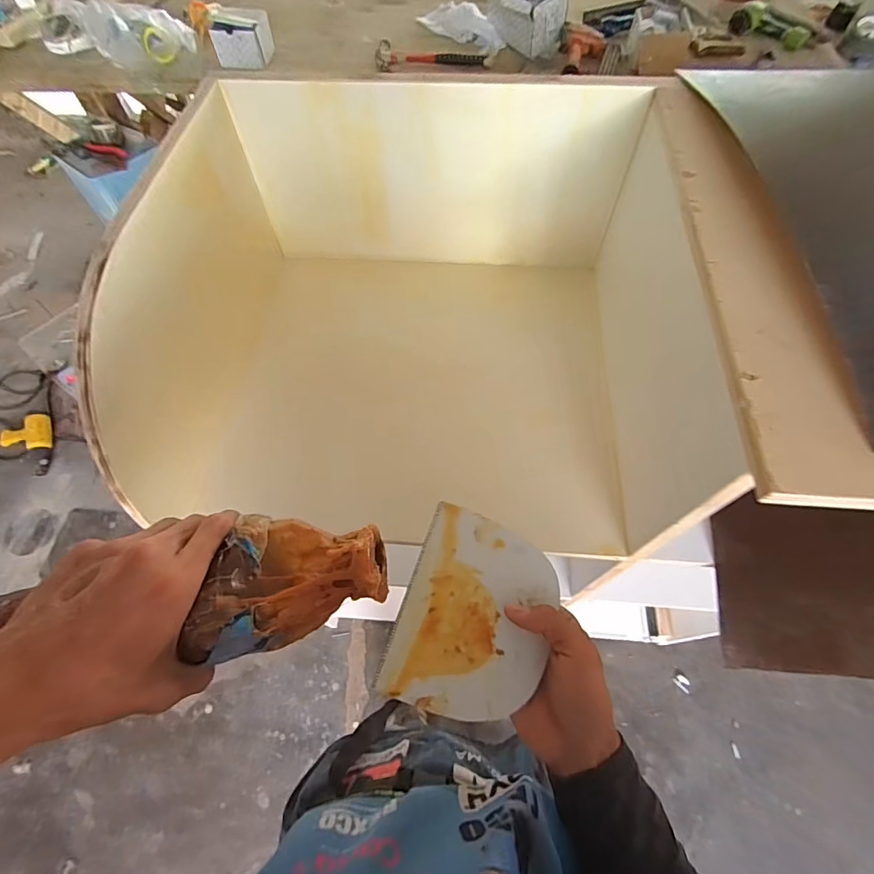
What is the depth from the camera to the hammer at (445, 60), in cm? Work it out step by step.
Edges: (375, 50), (486, 66)
True size parallel to the image plane ≈ 31.4 cm
Size in pixels = √((486 - 375)² + (66 - 50)²) = 112 px
Focal length ≈ 460 px
Depth = focal length × true size / size in pixels = 460 × 31.4 / 112 = 129.0 cm
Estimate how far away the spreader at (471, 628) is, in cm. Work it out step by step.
Edges: (508, 529), (447, 718)
True size parallel to the image plane ≈ 15.6 cm
Size in pixels = √((508 - 447)² + (718 - 529)²) = 199 px
Depth = focal length × true size / size in pixels = 460 × 15.6 / 199 = 36.1 cm
